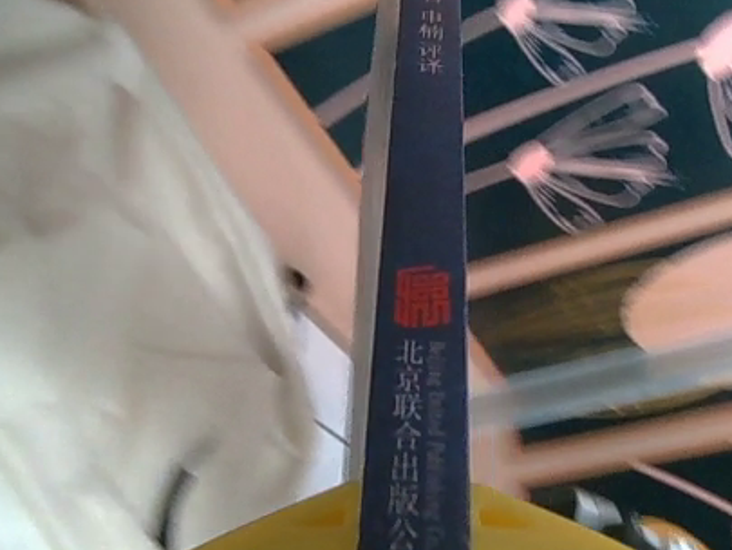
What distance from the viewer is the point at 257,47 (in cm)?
48.4

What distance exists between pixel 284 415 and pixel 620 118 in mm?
338

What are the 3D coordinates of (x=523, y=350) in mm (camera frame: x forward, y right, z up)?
(834, 185, -88)

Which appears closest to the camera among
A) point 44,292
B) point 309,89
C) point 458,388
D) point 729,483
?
point 458,388

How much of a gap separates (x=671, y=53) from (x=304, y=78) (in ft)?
0.863

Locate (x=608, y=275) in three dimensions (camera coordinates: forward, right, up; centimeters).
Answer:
(71.6, 24.7, -0.1)

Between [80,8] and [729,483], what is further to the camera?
[729,483]

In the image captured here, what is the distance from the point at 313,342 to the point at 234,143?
22.3 centimetres

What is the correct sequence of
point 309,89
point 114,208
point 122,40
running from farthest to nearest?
point 309,89 → point 122,40 → point 114,208

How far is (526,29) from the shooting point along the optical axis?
1.574ft

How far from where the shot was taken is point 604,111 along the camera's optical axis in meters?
0.540

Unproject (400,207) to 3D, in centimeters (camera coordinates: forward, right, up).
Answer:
(7.8, 0.4, 0.7)

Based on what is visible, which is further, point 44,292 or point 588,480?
point 588,480

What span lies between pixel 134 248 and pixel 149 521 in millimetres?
135

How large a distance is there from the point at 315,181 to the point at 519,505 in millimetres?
519

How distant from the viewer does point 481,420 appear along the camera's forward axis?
912 mm

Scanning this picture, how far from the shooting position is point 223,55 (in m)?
0.486

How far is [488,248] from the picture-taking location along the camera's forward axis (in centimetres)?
67.3

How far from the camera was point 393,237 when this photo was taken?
76mm

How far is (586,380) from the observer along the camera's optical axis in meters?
0.872

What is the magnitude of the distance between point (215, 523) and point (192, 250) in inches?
6.31

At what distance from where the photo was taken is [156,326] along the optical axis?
1.228ft

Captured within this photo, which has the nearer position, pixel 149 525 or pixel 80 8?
pixel 149 525
